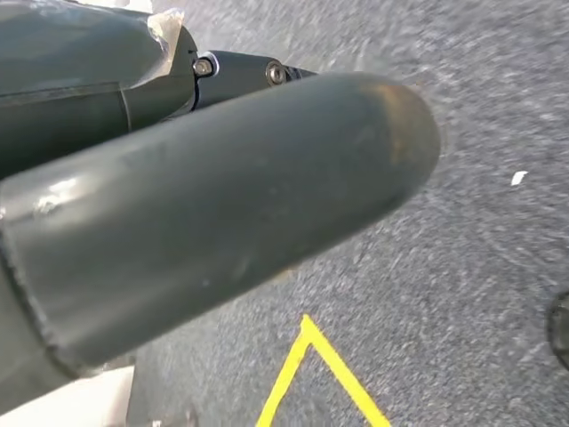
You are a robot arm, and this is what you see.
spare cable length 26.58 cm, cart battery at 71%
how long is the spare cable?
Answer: 26.58 cm
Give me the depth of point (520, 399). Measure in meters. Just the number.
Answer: 0.459
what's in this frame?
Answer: A close-up of dark rounded gripper fingers over a speckled grey carpet-like floor, with a yellow angled marking and a small white scrap on it.
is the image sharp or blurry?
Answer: Somewhat soft and blurry
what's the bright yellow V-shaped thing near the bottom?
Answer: It looks like a marking made of yellow tape or paint on the floor.
